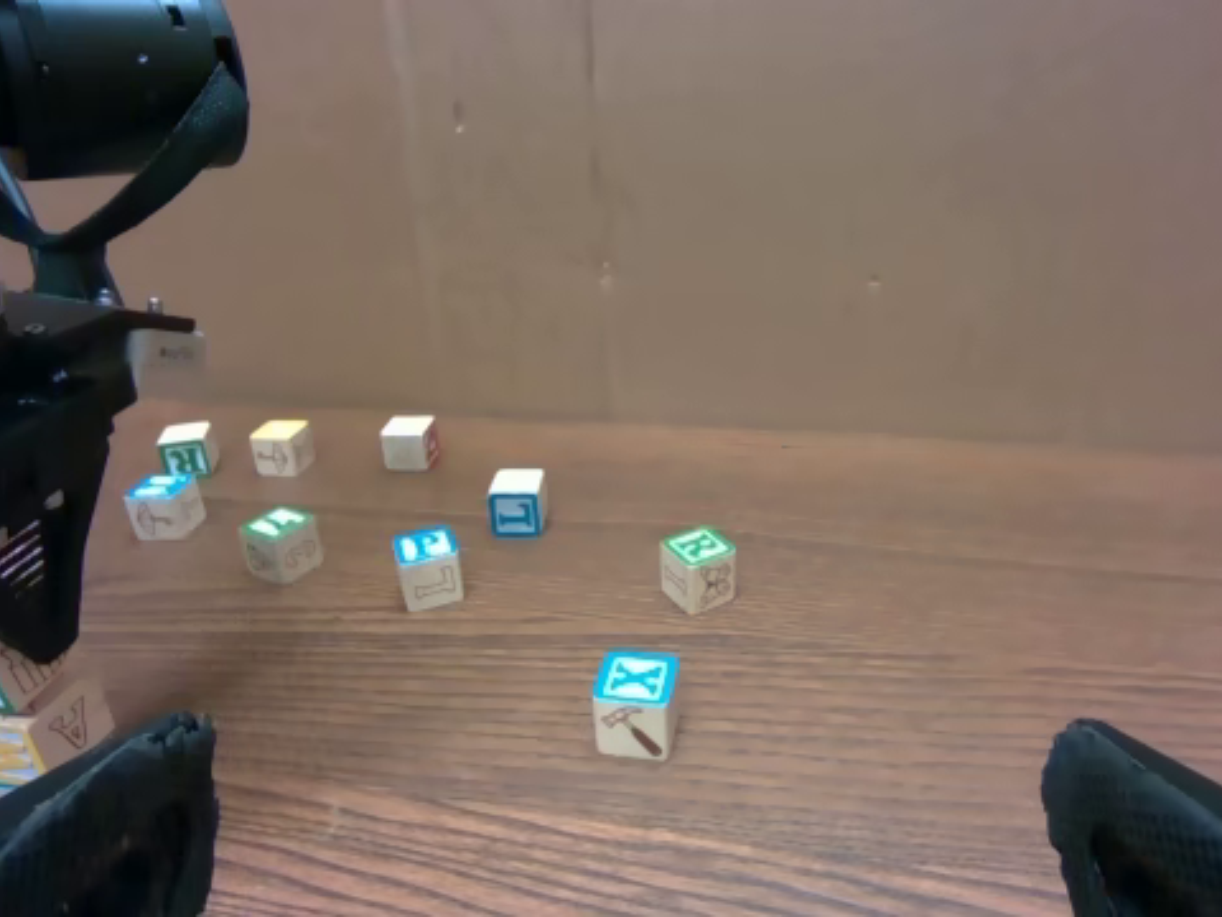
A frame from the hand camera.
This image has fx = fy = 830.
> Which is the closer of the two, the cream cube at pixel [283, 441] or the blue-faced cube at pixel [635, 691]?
The nearer one is the blue-faced cube.
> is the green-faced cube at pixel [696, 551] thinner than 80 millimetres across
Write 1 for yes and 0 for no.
1
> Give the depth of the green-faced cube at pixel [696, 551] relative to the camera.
It's roughly 419 millimetres from the lens.
